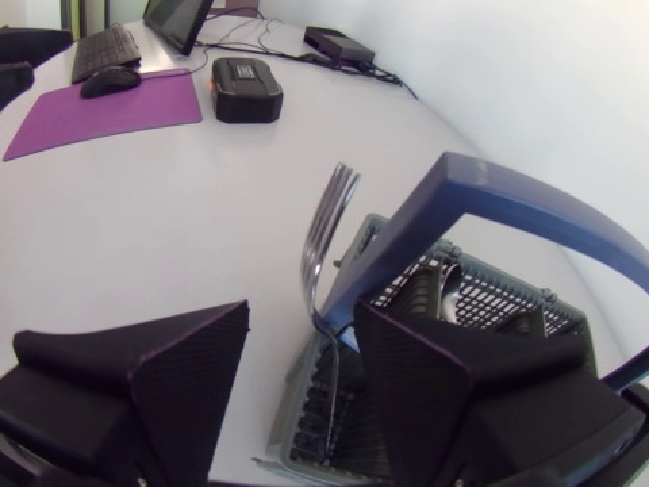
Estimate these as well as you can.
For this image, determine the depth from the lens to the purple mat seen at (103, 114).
Around 37.4 cm.
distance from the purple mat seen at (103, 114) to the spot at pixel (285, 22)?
Approximately 127.0 cm.
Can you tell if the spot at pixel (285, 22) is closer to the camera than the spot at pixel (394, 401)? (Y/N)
N.
